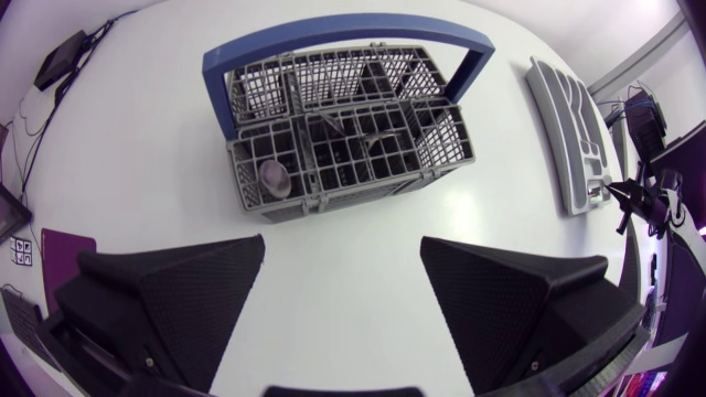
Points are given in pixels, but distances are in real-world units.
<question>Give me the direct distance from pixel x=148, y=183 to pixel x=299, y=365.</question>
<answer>32.5cm</answer>
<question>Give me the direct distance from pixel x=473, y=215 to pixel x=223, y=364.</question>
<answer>41.0cm</answer>
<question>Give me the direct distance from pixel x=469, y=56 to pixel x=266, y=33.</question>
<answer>16.2cm</answer>
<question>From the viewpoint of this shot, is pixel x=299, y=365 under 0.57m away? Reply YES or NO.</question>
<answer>YES</answer>
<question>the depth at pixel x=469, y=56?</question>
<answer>17.5cm</answer>
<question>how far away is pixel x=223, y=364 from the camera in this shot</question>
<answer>23.4cm</answer>
